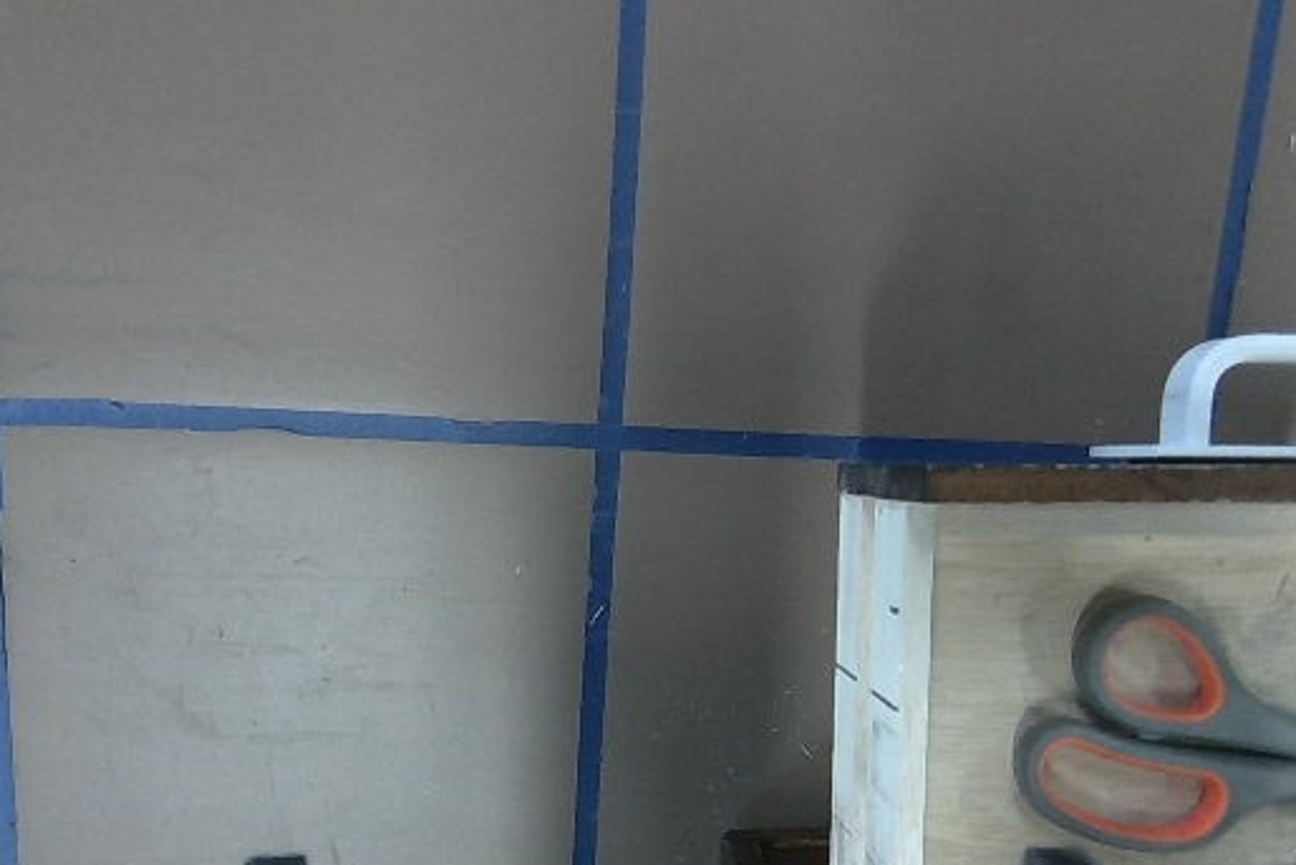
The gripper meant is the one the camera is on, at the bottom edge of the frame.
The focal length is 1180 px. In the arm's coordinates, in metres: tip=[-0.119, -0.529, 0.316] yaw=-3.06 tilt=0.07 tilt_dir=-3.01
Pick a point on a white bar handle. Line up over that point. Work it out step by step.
White bar handle: at (1191, 389)
Spot straight below the gripper: (567, 517)
Gap right in the image ≈ 0.164 m
Gap up in the image ≈ 0.053 m
Image right, in the arm's axes = (cos(yaw), sin(yaw)) = (cos(-3.06), sin(-3.06)) = (-0.997, -0.082)
Image up, in the arm's axes = (-sin(yaw), cos(yaw)) = (0.082, -0.997)
Move = gap right × image right + gap up × image up = 0.164 × (-0.997, -0.082) + 0.053 × (0.082, -0.997) = (-0.159, -0.066) m
Goal = tip + move = (-0.119, -0.529) + (-0.159, -0.066) = (-0.278, -0.595) m
Distance to move = √((-0.159)² + (-0.066)²) = 0.172 m
Lined up to begin with (within 0.02 m)? 0.172 ≥ 0.02, so no
